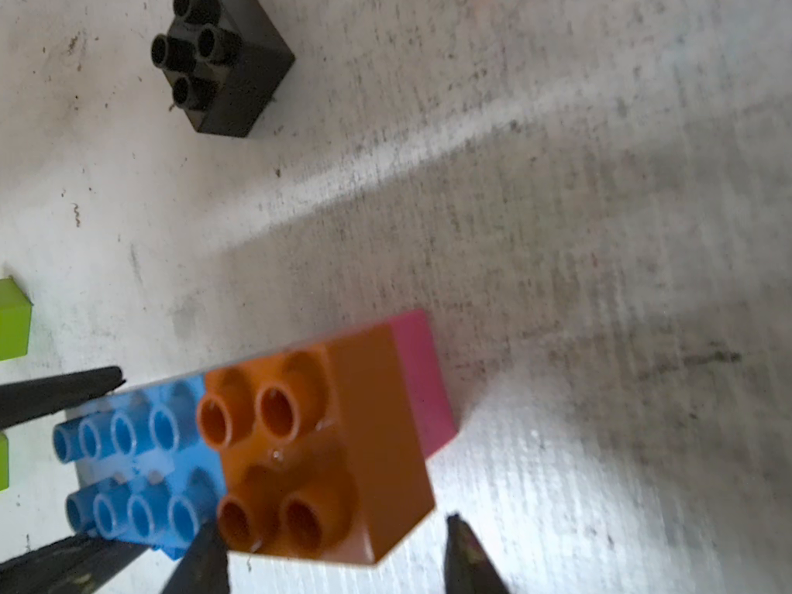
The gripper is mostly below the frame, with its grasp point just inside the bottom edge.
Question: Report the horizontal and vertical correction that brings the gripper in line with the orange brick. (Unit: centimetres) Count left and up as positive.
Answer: [+0.6, +2.6]

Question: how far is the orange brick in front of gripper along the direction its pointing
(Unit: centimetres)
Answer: 0.6

